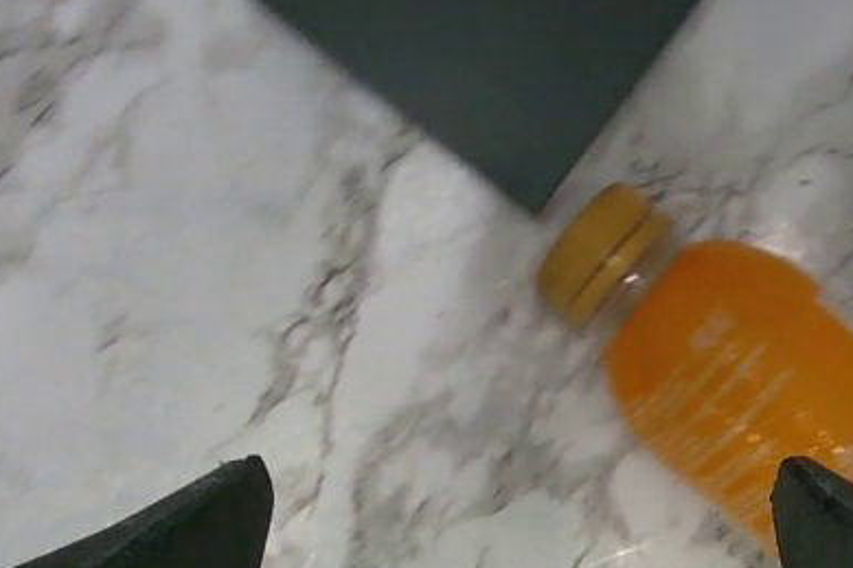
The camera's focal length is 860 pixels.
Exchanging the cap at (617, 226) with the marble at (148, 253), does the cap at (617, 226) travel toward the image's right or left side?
left
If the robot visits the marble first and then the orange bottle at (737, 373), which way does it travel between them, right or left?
right
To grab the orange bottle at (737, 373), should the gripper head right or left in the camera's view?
right
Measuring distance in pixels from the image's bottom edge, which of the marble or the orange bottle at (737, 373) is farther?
the marble
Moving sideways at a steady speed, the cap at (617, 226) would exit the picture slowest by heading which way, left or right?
left
